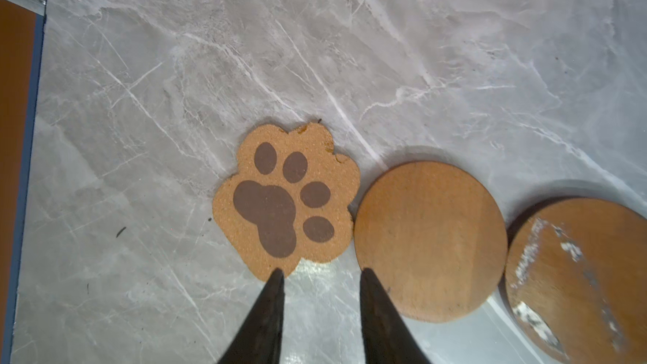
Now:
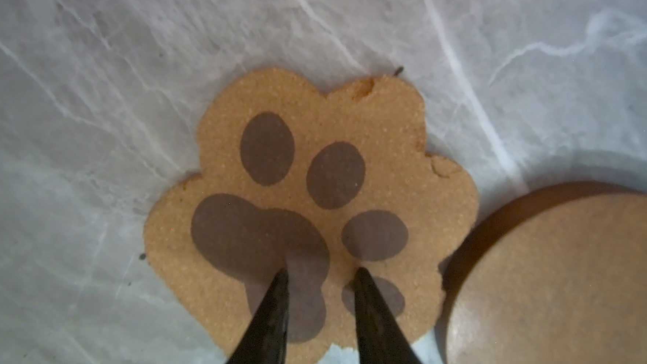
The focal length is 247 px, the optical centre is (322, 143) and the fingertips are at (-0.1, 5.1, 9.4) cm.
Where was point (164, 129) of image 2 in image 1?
[222, 156]
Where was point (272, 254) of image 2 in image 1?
[269, 208]
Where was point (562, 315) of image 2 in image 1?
[409, 226]
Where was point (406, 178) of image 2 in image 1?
[325, 165]
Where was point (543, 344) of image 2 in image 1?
[403, 244]
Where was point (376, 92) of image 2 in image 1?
[308, 129]
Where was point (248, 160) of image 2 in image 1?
[257, 164]
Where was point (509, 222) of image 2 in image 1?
[375, 181]
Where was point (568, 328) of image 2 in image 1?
[414, 234]
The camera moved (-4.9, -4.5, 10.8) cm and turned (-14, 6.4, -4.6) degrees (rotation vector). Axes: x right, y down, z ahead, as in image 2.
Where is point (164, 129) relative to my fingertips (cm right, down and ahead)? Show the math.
Match in image 1: (222, 156)
Lens distortion: small
With the camera's turn undone = (222, 156) rotated by (14, -6.4, 4.6) degrees = (187, 84)
Shift in y = 84 − 129 = -45 px
Pixels from centre = 84 − 143 = -59 px
Depth = (focal length × move down − pixels from centre × move ahead) / shift = (247 × (-4.5) − (-59) × 10.8) / (-45) = (-1111.5 − (-637.2)) / (-45) = -474.3 / (-45) = 10.5 cm
Right of the camera = (x − centre x) × depth / focal length = (164 − 322) × 10.5 / 247 = -6.7 cm
Down from the camera = (y − centre y) × depth / focal length = (129 − 143) × 10.5 / 247 = -0.6 cm
From the fingertips = (right, down, depth) − fingertips = (-6.7, -0.6, 10.5) − (-0.1, 5.1, 9.4) = (-6.6, -5.7, 1.1) cm
Would the fingertips close on that exact spot? no
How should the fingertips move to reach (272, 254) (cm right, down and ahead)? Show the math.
Match in image 1: (269, 208)
Lens distortion: small
With the camera's turn undone = (269, 208) rotated by (14, -6.4, 4.6) degrees = (239, 142)
Shift in y = 142 − 254 = -112 px
Pixels from centre = 142 − 143 = -1 px
Depth = (focal length × move down − pixels from centre × move ahead) / shift = (247 × (-4.5) − (-1) × 10.8) / (-112) = (-1111.5 − (-10.8)) / (-112) = -1100.7 / (-112) = 9.8 cm
Right of the camera ≈ -2.0 cm
Down from the camera ≈ 4.2 cm
From the fingertips = (right, down, depth) − fingertips = (-2.0, 4.2, 9.8) − (-0.1, 5.1, 9.4) = (-1.9, -0.9, 0.4) cm
Would the fingertips close on that exact spot? maybe
